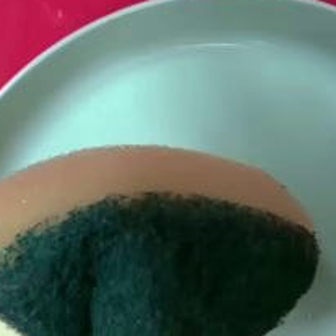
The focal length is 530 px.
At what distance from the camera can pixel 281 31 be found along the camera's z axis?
164 mm

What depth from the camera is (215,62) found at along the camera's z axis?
16.8 centimetres

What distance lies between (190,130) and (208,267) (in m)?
0.092

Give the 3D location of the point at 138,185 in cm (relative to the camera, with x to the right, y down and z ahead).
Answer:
(-0.4, 0.3, 8.0)

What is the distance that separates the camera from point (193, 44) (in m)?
0.165

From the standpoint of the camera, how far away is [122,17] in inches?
6.02

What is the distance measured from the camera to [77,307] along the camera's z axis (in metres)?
0.078

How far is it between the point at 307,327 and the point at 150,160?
0.119m

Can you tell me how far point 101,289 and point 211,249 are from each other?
0.058 feet

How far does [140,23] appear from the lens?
0.512ft

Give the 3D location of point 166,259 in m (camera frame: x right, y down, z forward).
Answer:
(0.000, 0.014, 0.078)

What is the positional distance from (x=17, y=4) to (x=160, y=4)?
0.139 feet

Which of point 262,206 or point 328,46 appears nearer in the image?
point 262,206

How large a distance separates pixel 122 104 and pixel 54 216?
9.2cm

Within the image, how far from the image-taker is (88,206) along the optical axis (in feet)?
0.252

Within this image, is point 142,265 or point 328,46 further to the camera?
point 328,46

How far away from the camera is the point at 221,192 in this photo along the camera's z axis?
86mm

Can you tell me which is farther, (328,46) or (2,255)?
(328,46)

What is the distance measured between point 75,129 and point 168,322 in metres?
0.096

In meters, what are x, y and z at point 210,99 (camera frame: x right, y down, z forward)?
(0.013, -0.021, 0.169)

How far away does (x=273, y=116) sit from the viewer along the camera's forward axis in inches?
6.78
